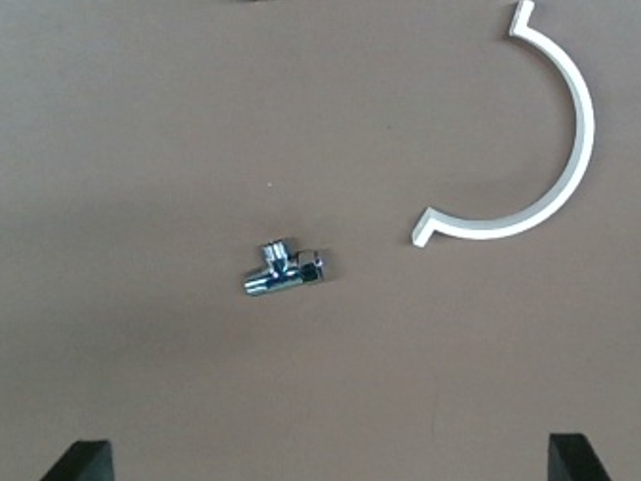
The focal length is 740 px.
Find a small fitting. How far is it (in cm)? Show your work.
Pixel: (288, 270)
Edges: (276, 240), (286, 288)
Span in pixels = √((286 − 276)² + (288 − 240)²) = 49 px
Actual span ≈ 3.7 cm
Distance = focal length × actual span ÷ span in pixels = 740 × 3.7 ÷ 49 = 55.9 cm
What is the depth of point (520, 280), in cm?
57.0
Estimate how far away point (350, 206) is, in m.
0.56
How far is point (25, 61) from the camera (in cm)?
54.3
